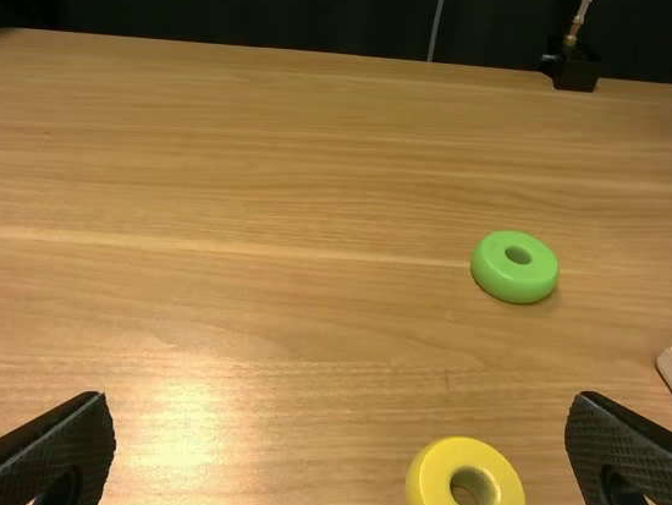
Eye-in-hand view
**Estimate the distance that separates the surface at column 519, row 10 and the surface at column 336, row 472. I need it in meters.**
0.583 m

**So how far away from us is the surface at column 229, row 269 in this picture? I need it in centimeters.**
29.6 cm

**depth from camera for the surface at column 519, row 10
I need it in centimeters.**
58.0 cm

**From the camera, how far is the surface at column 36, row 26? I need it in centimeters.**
60.9 cm

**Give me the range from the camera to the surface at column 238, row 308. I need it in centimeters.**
27.3 cm

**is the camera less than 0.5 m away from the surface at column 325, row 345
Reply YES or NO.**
YES

